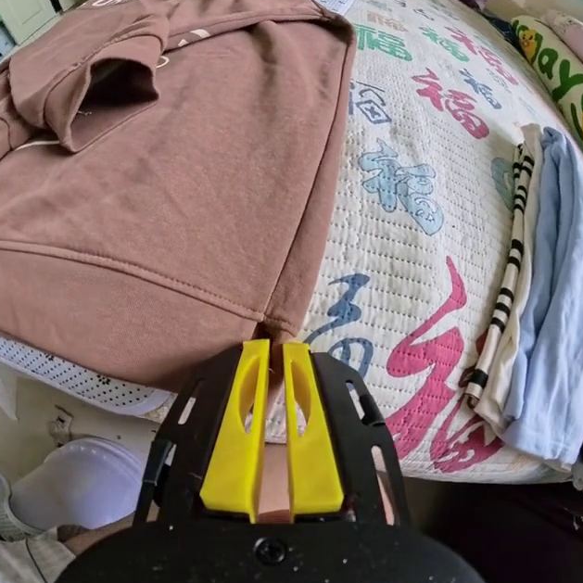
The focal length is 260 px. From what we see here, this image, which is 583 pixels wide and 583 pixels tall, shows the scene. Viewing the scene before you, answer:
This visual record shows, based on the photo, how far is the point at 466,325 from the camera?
0.780 ft

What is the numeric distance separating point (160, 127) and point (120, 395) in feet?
0.755

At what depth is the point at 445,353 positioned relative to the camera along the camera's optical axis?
0.726ft

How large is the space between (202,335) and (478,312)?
272 millimetres

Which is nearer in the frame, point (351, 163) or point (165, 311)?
point (165, 311)

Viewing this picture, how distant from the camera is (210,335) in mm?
176

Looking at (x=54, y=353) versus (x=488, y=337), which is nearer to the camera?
(x=54, y=353)

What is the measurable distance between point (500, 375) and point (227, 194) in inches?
11.68

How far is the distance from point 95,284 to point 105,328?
0.033m

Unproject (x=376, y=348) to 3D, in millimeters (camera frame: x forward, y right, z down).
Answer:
(208, 71, 45)

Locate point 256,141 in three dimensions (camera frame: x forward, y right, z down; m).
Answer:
(0.213, -0.028, -0.131)

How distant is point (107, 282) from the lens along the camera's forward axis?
6.35 inches

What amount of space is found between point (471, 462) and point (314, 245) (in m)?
0.304

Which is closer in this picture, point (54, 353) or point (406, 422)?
point (54, 353)

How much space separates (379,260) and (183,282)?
16.2 centimetres

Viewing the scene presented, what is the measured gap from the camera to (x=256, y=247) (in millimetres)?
192

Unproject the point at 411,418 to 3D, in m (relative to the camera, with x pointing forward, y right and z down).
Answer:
(0.207, 0.111, 0.110)

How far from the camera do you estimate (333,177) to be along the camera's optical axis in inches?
8.83

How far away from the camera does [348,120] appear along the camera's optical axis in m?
0.255

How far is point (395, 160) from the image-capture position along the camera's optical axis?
0.828 feet

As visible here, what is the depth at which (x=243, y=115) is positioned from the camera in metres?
0.218
